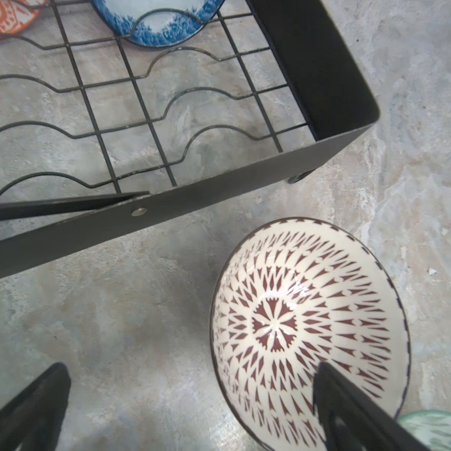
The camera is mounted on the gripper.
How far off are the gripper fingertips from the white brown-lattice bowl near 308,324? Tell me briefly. About 117 mm straight-line.
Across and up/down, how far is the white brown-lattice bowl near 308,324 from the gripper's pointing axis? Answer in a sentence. Go 84 mm to the right and 46 mm down.
